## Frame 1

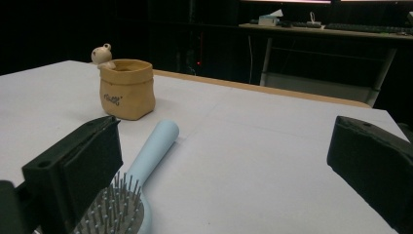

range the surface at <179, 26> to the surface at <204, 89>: 89.7 cm
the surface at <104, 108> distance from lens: 32.6 cm
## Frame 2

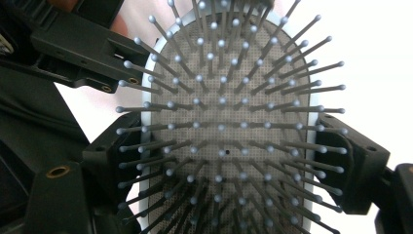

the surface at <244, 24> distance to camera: 7.8 cm
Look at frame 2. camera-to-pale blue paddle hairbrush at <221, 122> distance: 8.0 cm
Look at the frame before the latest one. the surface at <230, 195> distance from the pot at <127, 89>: 19.9 cm
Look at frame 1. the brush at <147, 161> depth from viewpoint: 20.9 cm
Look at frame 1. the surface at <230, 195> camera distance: 19.6 cm
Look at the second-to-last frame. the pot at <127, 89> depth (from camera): 29.5 cm
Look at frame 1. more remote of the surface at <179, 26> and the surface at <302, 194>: the surface at <179, 26>
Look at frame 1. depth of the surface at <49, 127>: 29.2 cm
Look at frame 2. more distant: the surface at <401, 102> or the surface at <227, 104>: the surface at <401, 102>
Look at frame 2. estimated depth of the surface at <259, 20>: 7.7 cm
